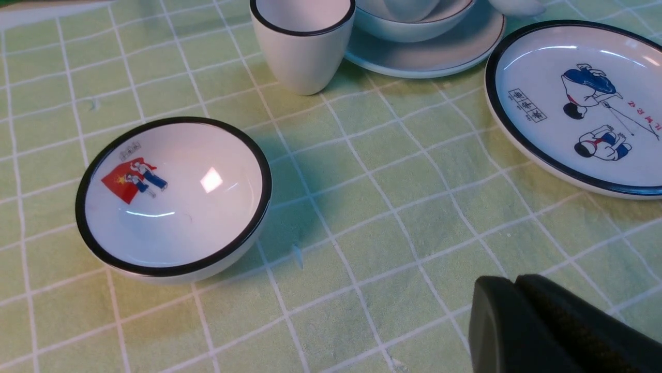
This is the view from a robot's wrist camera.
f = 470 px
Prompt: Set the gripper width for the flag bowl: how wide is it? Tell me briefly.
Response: Around 111 millimeters across.

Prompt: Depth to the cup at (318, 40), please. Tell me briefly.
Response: It's roughly 323 millimeters from the lens.

